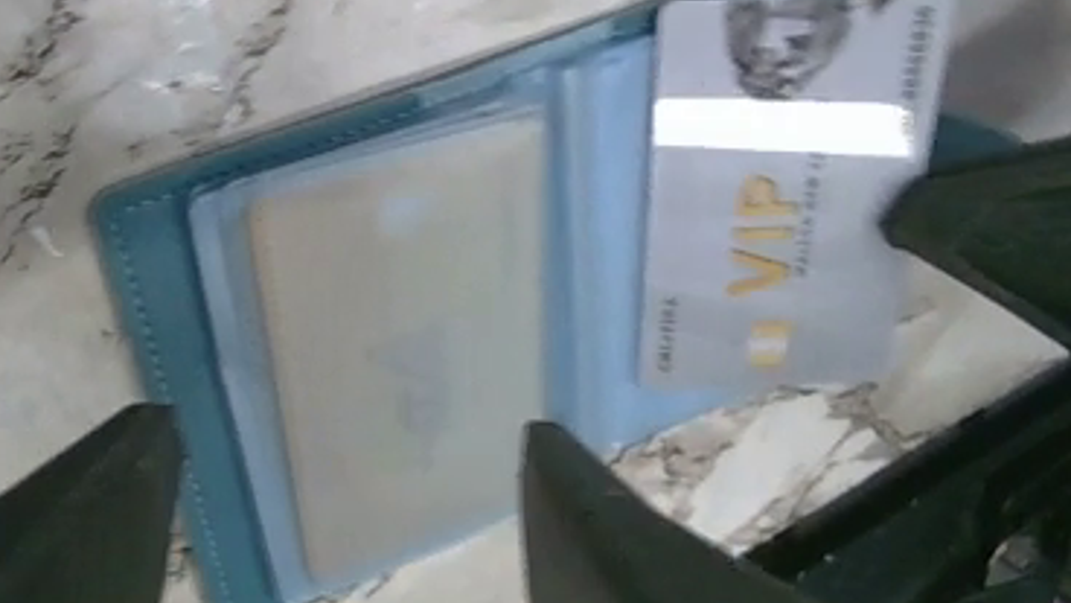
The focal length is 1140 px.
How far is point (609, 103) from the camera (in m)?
0.210
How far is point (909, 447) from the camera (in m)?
0.345
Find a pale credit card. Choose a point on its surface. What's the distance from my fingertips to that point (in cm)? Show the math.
Where the fingertips would meet: at (337, 449), depth ≈ 14.9 cm
Pale credit card: at (795, 109), depth ≈ 21.8 cm
Ahead = object depth - fingertip depth = 21.8 - 14.9 = 6.9 cm
Right of the fingertips ≈ 8.5 cm
Down from the fingertips ≈ -5.6 cm
Total distance = √(ahead² + right² + down²) = √(6.9² + 8.5² + (-5.6)²) = 12.3 cm
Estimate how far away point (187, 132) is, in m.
0.181
